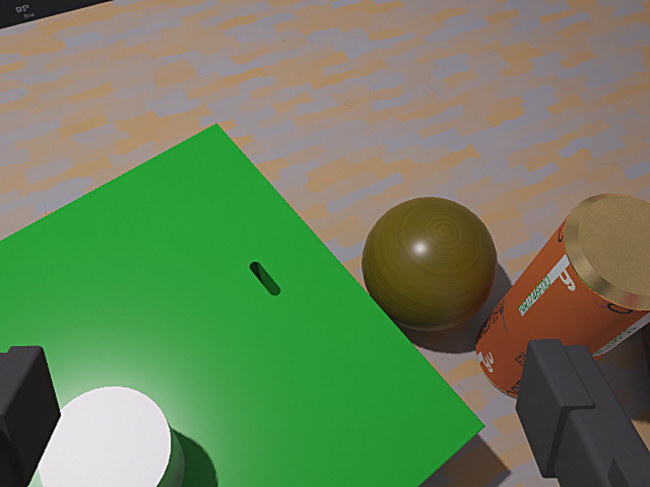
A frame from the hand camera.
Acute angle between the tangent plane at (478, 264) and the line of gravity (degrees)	52
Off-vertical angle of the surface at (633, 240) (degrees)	90
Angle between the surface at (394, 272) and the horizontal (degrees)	52
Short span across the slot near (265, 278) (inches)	0.2
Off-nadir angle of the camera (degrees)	29
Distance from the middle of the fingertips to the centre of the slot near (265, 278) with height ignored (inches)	3.6
